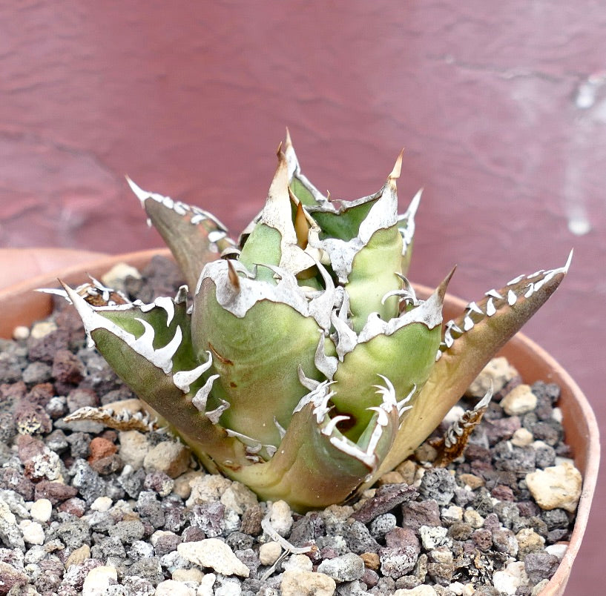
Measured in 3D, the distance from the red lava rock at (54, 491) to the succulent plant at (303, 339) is 2 inches.
